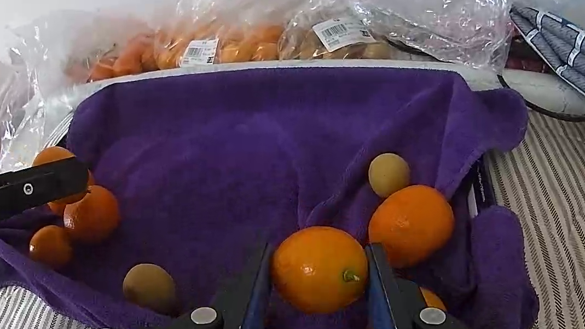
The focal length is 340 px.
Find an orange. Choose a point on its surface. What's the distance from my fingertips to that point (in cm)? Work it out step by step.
Where the fingertips would meet: at (321, 258), depth ≈ 12.9 cm
Orange: at (318, 266), depth ≈ 10.1 cm
Forward = object depth - fingertip depth = 10.1 - 12.9 = -2.8 cm
Right of the fingertips ≈ -0.1 cm
Down from the fingertips ≈ -0.5 cm
Straight-line distance = √(forward² + right² + down²) = √((-2.8)² + (-0.1)² + (-0.5)²) = 2.8 cm
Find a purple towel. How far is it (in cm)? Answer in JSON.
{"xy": [215, 165], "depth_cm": 23.0}
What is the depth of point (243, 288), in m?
0.09
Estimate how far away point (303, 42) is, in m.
0.31
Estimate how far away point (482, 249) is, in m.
0.14
